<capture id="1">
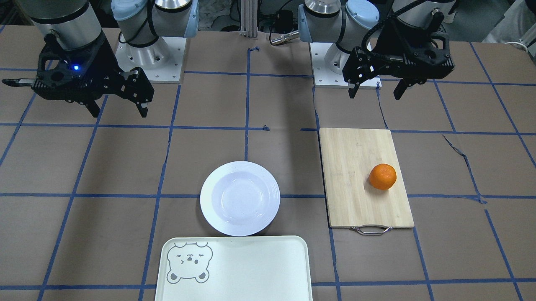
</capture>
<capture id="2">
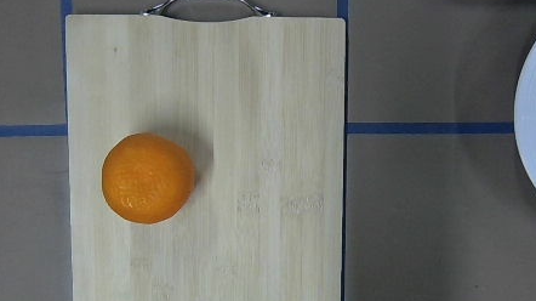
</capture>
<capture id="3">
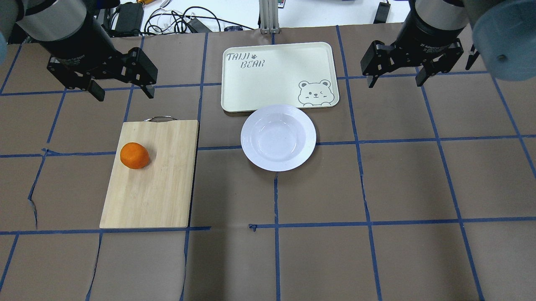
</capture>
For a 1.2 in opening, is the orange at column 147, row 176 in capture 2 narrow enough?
No.

